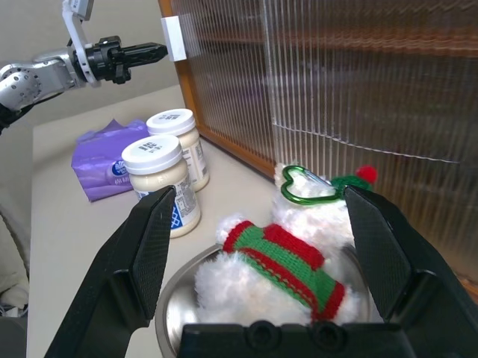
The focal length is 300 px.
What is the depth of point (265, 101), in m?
0.305
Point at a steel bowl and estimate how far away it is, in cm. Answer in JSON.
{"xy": [176, 309], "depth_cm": 20.3}
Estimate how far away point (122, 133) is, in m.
0.394
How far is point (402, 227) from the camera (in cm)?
7.8
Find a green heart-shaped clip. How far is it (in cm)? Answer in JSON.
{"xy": [293, 198], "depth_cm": 18.0}
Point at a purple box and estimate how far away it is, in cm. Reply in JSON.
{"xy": [97, 162], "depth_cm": 36.7}
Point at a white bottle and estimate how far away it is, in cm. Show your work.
Pixel: (154, 163)
Endpoints: (138, 195), (189, 178)
Apparent span = sqrt((189 - 138)^2 + (195 - 178)^2) = 54 px
Real span: about 5.2 cm
Distance = focal length * real span / apparent span = 300 * 5.2 / 54 = 28.9 cm
